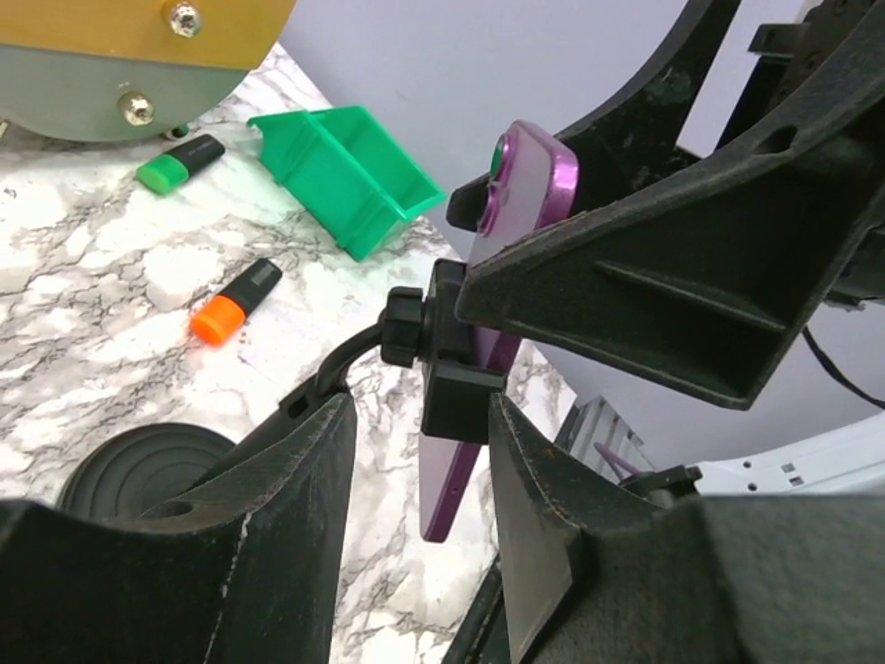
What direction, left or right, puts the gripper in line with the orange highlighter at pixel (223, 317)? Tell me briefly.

The orange highlighter at pixel (223, 317)? left.

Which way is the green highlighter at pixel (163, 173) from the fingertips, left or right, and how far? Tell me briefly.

21.7cm left to line up with the green highlighter at pixel (163, 173).

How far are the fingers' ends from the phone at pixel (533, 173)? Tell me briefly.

I estimate 7.1cm.

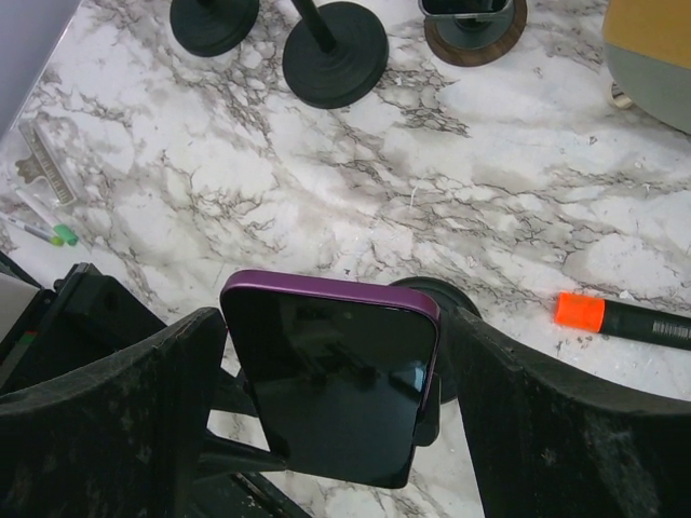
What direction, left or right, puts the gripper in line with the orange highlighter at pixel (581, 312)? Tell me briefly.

The orange highlighter at pixel (581, 312)? right.

